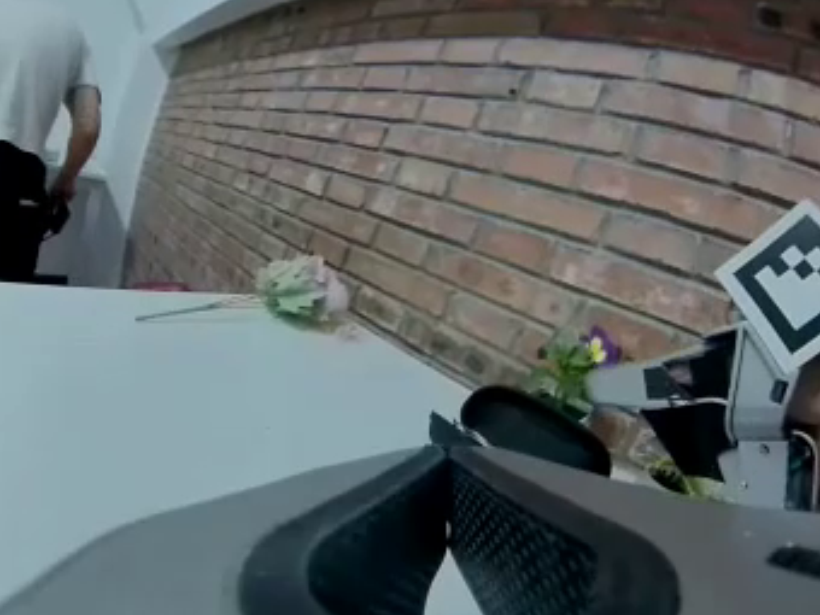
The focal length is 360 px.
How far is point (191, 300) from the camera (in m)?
0.46
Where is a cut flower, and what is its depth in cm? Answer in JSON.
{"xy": [305, 288], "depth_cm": 52.3}
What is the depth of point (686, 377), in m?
0.18
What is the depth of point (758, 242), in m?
0.15
